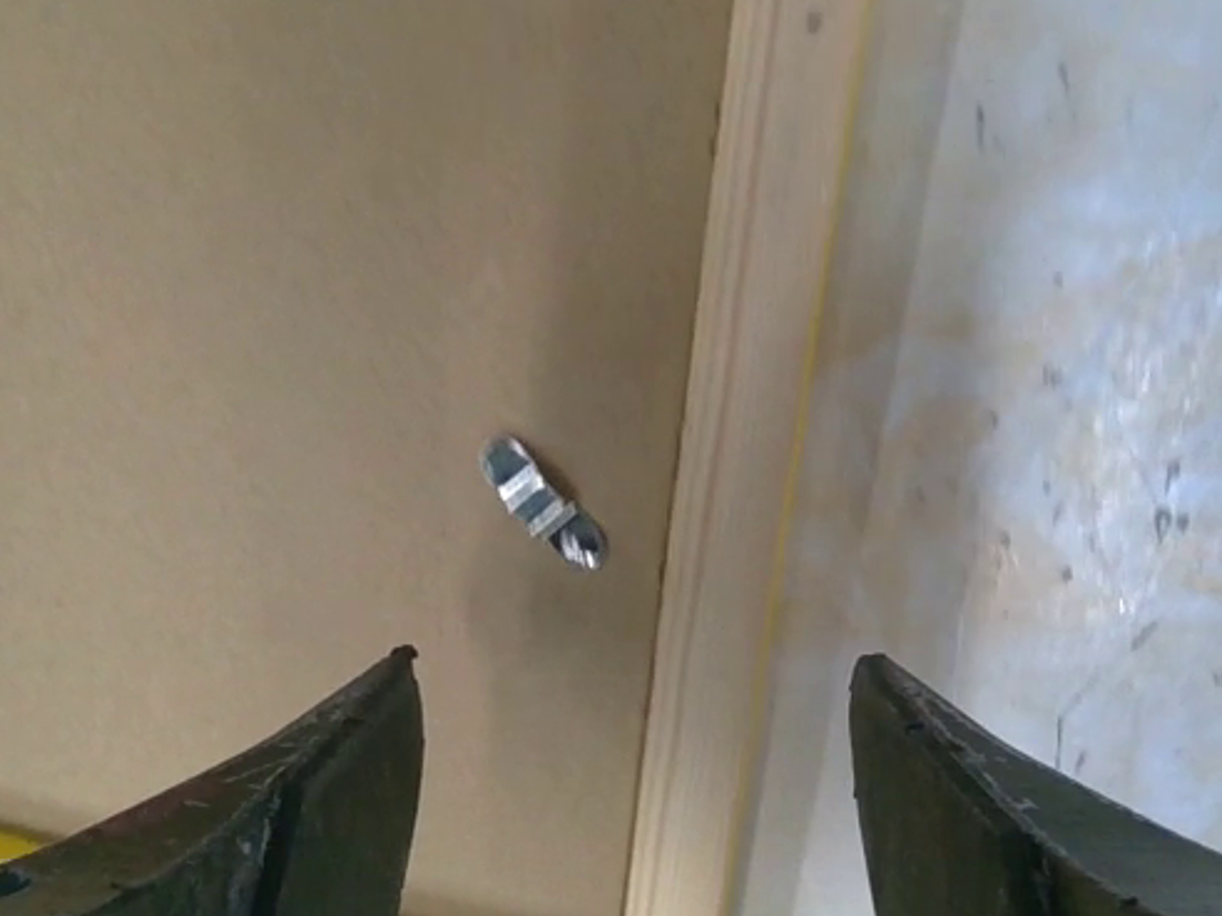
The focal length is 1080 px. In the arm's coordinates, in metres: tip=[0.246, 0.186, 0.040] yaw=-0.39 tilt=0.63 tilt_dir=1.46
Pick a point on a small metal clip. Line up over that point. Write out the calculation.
Small metal clip: pixel (558, 521)
Where the gripper would land: (667, 619)
Gap right in the picture ≈ -0.017 m
Gap up in the picture ≈ 0.016 m
Picture right, in the arm's axes = (cos(yaw), sin(yaw)) = (cos(-0.39), sin(-0.39)) = (0.925, -0.380)
Picture up, in the arm's axes = (-sin(yaw), cos(yaw)) = (0.380, 0.925)
Move = gap right * picture right + gap up * picture up = -0.017 * (0.925, -0.380) + 0.016 * (0.380, 0.925) = (-0.010, 0.021) m
Goal = tip + move = (0.246, 0.186) + (-0.010, 0.021) = (0.236, 0.207) m
Distance to move = sqrt((-0.010)^2 + 0.021^2) = 0.023 m
Already lined up (within 0.02 m)? 0.023 >= 0.02, so no
